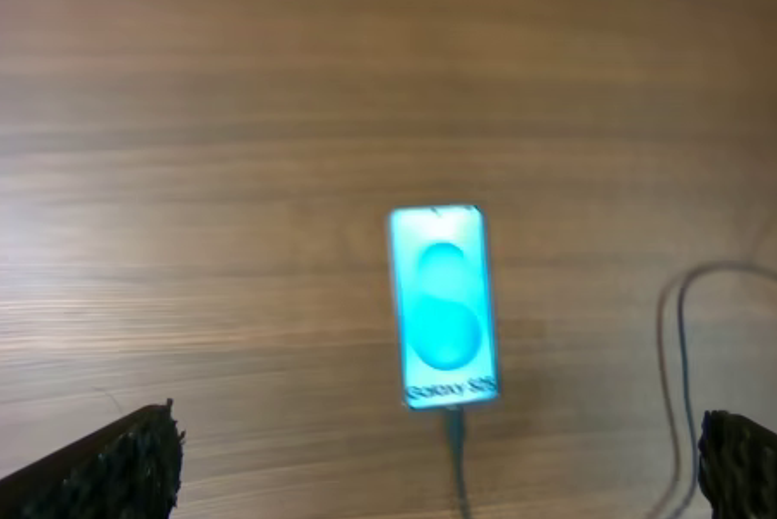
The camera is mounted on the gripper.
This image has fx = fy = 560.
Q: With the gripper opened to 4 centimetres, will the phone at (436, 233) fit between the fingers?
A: No
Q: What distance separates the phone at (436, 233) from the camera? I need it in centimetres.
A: 41.7 centimetres
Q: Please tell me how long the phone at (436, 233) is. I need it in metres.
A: 0.146 metres
